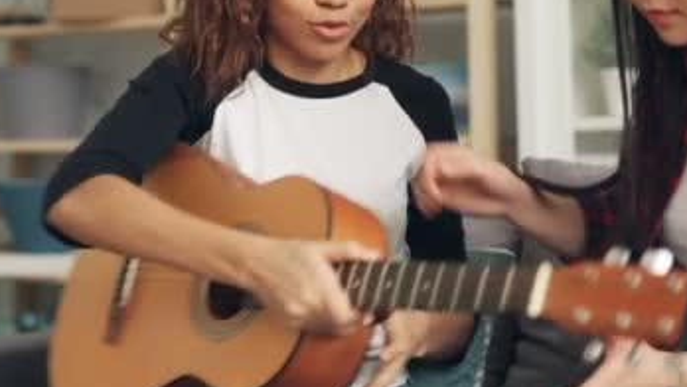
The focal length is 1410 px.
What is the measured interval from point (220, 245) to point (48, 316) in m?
2.19

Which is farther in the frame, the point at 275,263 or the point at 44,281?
the point at 44,281

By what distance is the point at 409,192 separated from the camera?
4.96 ft

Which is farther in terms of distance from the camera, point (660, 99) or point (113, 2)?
point (113, 2)

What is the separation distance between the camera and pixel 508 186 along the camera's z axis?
139 centimetres

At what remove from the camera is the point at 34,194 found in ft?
10.3

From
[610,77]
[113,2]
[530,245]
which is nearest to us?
[530,245]

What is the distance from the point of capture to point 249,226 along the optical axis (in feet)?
4.60

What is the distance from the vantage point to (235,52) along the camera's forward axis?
58.3 inches

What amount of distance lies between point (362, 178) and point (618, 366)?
0.49m

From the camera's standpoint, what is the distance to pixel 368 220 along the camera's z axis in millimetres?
1316

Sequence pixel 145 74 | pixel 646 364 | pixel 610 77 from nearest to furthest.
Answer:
pixel 646 364 < pixel 145 74 < pixel 610 77

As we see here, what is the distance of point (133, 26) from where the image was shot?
9.81ft

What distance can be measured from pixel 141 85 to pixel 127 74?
6.46 ft

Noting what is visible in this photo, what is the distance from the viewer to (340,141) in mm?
1485

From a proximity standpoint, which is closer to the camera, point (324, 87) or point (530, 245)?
point (324, 87)

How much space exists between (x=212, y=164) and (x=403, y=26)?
0.28m

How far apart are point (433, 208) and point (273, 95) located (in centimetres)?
21

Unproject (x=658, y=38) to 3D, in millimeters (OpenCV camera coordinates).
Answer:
(301, -148, 1337)

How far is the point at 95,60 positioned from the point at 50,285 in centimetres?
58

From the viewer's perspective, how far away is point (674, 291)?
1.01 metres

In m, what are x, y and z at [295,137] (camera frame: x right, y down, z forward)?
(-0.05, -0.06, 1.48)

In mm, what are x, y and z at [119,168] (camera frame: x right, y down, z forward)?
(-224, -25, 1415)
